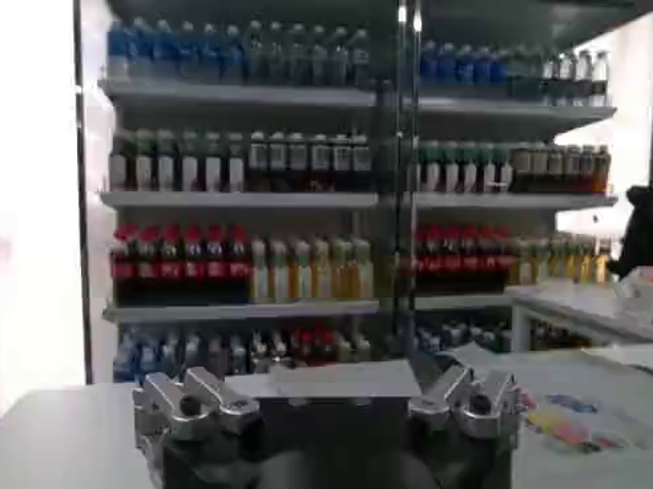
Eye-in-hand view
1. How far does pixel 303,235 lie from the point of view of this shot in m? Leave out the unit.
1.78
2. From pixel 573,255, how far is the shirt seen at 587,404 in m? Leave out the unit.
1.30
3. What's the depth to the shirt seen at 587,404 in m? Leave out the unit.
0.59
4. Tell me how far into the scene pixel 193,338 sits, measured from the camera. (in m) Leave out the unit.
1.45
